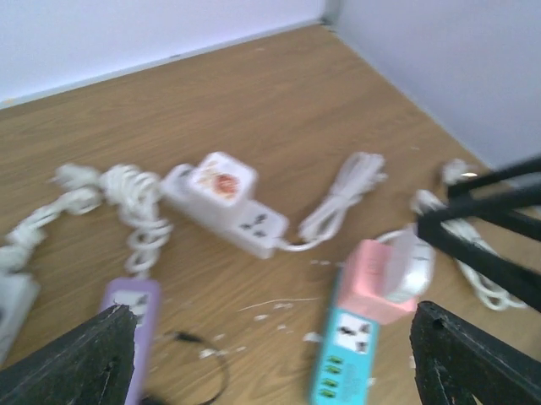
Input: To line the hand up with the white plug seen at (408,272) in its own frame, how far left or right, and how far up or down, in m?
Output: right by 0.110 metres, down by 0.088 metres
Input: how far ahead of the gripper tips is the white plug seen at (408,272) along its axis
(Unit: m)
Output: 0.143 metres
